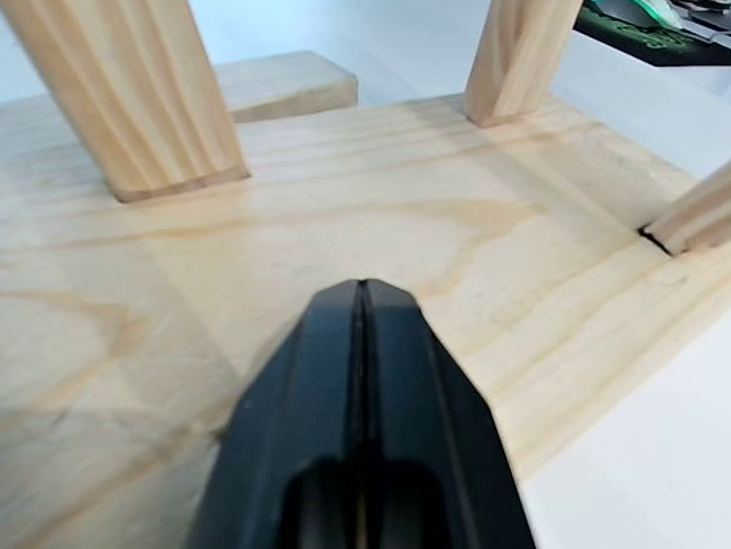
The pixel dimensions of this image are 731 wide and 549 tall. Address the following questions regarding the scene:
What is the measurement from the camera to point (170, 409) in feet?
0.26

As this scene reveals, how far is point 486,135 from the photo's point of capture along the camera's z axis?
179 mm

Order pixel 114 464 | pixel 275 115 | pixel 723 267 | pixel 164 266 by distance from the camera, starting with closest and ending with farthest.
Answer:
1. pixel 114 464
2. pixel 164 266
3. pixel 723 267
4. pixel 275 115

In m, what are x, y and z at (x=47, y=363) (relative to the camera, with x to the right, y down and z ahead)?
(-0.069, 0.019, 0.084)

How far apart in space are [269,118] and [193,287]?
0.11 meters

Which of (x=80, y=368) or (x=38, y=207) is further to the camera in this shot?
(x=38, y=207)

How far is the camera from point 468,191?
0.15m

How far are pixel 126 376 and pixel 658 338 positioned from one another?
137 millimetres

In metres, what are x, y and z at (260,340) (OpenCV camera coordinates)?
(-0.025, 0.016, 0.095)

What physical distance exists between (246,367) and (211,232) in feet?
0.15

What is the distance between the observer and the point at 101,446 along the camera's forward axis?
0.07 metres

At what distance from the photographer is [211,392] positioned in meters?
0.09

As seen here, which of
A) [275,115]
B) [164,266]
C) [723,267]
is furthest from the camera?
[275,115]

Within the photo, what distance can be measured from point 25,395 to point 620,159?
221 millimetres

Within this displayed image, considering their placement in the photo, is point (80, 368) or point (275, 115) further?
point (275, 115)

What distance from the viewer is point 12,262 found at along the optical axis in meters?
0.10

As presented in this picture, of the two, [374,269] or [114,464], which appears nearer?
[114,464]

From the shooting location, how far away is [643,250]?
135mm

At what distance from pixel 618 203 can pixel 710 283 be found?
0.135 feet

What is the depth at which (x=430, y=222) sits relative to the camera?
132 millimetres

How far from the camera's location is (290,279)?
0.355ft

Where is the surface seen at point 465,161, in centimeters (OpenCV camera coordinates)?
(4.0, -4.5, 16.1)
